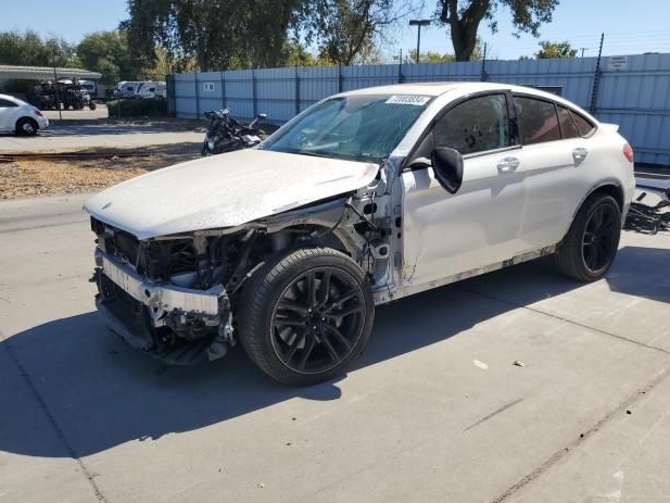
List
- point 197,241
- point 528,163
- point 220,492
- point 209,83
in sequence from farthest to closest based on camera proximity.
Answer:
point 209,83 → point 528,163 → point 197,241 → point 220,492

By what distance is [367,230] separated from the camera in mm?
3705

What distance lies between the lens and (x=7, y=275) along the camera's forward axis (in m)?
5.56

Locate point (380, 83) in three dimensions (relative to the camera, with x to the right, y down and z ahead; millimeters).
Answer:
(1672, -6170, 20702)

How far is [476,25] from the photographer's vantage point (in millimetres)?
24808

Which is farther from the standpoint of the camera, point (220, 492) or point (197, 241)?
point (197, 241)

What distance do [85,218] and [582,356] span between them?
267 inches

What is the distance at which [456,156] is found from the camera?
3.49 m

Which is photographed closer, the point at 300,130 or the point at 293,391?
the point at 293,391

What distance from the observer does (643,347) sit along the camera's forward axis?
13.1 feet

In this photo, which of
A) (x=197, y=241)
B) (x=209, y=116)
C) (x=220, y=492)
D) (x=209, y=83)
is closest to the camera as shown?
(x=220, y=492)

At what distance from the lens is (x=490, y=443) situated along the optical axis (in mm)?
2909

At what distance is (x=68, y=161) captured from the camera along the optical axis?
14429 millimetres

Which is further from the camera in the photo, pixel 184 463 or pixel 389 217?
pixel 389 217

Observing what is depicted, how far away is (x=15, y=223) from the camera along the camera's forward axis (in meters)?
7.83

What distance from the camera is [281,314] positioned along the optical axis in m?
3.32

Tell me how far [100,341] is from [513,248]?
10.5 feet

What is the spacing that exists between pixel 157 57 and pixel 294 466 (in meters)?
35.5

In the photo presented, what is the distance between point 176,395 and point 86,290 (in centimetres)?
227

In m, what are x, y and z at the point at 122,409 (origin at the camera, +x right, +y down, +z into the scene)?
(-1.22, 0.90, 3.23)

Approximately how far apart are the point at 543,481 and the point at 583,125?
3521 mm

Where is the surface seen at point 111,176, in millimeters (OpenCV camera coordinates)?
(-4668, -1564, 11772)

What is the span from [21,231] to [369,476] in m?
6.41
